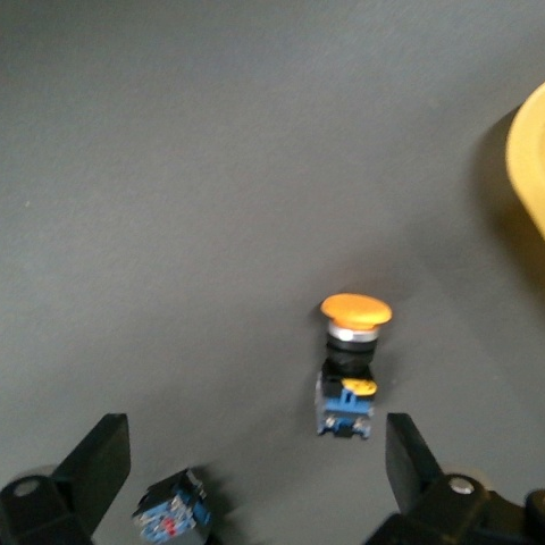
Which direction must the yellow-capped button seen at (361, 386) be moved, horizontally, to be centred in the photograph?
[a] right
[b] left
[b] left
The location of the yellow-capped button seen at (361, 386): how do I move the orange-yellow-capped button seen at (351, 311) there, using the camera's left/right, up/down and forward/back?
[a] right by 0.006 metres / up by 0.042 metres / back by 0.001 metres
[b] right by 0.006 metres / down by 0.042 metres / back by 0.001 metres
[b] right by 0.006 metres / down by 0.042 metres / back by 0.001 metres
